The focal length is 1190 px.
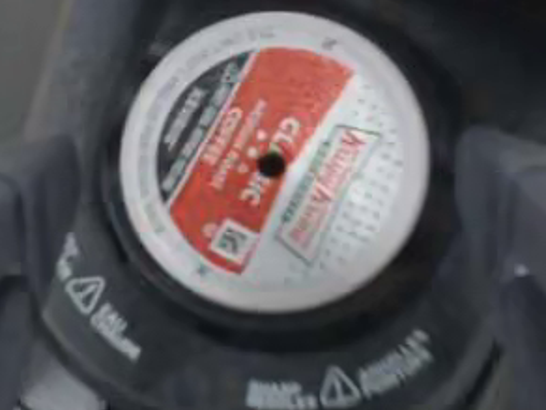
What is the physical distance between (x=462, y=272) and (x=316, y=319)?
0.083 feet

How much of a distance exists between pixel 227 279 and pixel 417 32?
0.170 ft

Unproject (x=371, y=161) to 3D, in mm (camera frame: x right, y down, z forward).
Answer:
(16, -7, 189)

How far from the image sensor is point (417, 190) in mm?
190

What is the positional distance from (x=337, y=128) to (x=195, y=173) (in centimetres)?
2.4

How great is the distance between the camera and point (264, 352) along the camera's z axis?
0.199 m

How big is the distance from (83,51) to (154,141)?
0.073 ft

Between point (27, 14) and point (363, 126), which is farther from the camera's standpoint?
point (27, 14)

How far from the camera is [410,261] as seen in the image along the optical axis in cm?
19.5

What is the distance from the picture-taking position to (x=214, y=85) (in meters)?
0.191

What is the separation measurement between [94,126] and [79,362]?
4.0 centimetres

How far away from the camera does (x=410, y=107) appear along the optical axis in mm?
190

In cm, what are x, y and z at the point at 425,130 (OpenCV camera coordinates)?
(2.4, -1.2, 19.0)

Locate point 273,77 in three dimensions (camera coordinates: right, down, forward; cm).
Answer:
(0.0, -2.0, 19.0)

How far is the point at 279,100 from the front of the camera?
0.190 m

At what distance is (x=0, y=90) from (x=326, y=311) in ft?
0.522

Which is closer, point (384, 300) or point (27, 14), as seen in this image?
point (384, 300)

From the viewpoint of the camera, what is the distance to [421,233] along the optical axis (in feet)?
0.633

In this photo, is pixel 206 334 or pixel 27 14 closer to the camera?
pixel 206 334

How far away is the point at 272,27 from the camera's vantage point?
0.191m

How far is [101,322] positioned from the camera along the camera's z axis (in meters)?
0.202
